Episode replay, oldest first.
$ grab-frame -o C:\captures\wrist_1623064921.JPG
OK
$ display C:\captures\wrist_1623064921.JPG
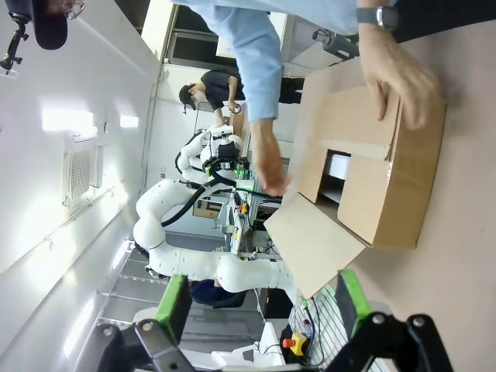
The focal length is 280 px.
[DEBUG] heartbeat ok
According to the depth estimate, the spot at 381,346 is 81 mm from the camera.
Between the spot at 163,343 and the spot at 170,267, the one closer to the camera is the spot at 163,343.
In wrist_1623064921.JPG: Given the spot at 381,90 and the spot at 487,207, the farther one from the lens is the spot at 381,90.
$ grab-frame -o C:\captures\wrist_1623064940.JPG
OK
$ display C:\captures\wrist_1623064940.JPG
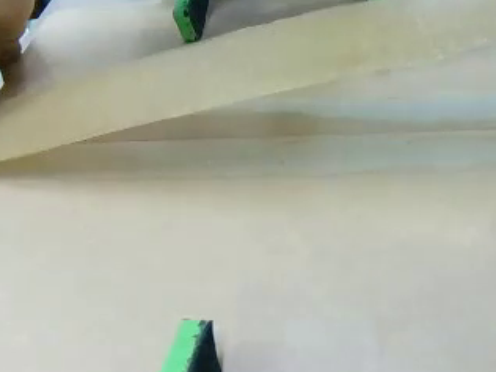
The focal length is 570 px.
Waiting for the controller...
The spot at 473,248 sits 185 mm from the camera.
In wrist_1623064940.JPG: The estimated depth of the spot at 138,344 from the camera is 182 mm.
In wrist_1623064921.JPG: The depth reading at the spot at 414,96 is 304 mm.
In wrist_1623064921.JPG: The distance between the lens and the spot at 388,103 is 377 mm.
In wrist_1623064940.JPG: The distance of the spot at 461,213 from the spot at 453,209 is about 4 mm.
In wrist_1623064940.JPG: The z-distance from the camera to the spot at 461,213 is 197 mm.
